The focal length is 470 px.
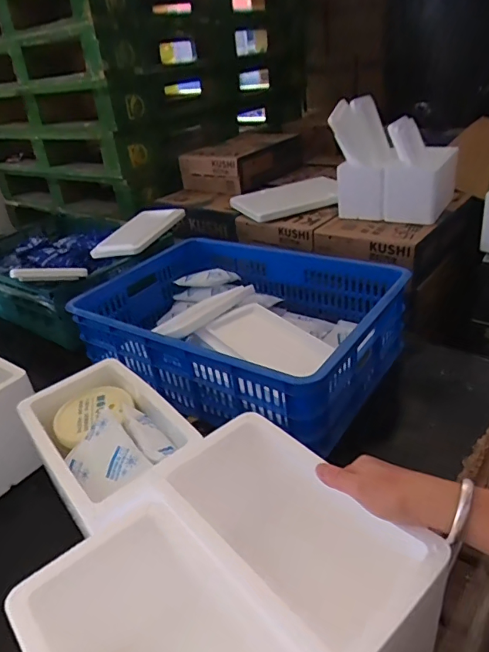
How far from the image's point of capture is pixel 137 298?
1.12 m

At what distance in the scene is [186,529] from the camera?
1.540 ft

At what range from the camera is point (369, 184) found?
121.5cm

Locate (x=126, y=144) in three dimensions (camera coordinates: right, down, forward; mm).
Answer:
(-396, -612, 1580)

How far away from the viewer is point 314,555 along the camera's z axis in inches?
22.41

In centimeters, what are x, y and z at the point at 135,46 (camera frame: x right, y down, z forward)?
(-33.8, -86.6, 145.0)

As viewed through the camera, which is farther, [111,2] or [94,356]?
[111,2]

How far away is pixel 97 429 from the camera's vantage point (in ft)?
2.11

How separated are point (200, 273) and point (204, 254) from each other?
0.05m

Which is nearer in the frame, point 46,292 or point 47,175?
point 46,292

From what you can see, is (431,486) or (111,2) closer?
(431,486)

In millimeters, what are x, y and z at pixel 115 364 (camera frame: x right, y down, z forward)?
(-205, 61, 747)

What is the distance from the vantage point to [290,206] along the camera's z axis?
4.332 ft

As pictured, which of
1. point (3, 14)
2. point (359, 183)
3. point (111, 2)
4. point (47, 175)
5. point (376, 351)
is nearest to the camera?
point (376, 351)

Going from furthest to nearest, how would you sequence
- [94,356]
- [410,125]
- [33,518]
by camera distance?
[410,125], [94,356], [33,518]

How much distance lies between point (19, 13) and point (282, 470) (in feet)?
5.61

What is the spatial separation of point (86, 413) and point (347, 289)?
0.59 m

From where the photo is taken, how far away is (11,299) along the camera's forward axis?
1.21 metres

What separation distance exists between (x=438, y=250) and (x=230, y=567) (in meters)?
0.96

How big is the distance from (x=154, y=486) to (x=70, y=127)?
59.55 inches

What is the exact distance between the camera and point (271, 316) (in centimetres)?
91.9

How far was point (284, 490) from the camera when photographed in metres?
0.58

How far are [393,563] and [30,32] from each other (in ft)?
5.96
